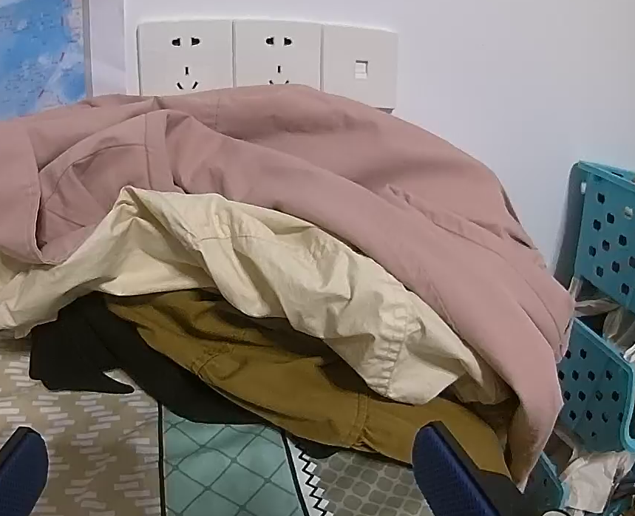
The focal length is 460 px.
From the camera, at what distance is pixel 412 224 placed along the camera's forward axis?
0.884ft

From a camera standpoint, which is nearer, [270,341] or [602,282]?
[270,341]

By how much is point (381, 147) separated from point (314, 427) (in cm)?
19.4

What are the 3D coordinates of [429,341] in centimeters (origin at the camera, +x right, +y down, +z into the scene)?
(6.0, 4.3, 23.5)

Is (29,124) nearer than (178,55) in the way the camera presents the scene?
Yes

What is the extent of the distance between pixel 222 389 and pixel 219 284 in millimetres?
67

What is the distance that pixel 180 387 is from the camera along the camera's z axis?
0.283m

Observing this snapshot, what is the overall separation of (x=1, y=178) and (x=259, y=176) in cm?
16.1

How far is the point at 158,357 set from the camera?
293 mm

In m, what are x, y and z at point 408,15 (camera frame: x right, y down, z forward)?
(0.102, -0.246, 0.416)

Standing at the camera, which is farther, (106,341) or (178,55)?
(178,55)

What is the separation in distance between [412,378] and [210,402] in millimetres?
130

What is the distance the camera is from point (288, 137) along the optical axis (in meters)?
0.317

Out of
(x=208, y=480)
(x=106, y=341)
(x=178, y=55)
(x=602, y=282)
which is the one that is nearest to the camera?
(x=208, y=480)

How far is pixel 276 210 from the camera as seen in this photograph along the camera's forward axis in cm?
26.3

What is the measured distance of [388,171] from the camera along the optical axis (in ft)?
1.030

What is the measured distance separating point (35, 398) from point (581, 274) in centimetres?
63.6

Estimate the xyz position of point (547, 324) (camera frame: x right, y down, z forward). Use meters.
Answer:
(0.151, 0.037, 0.268)

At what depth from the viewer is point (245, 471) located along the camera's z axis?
254mm

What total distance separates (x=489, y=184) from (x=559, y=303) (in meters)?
0.104

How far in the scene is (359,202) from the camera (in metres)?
0.270

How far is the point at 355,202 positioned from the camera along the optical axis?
0.269 m

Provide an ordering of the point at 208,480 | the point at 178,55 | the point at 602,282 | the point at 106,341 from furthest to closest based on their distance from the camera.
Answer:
the point at 602,282
the point at 178,55
the point at 106,341
the point at 208,480
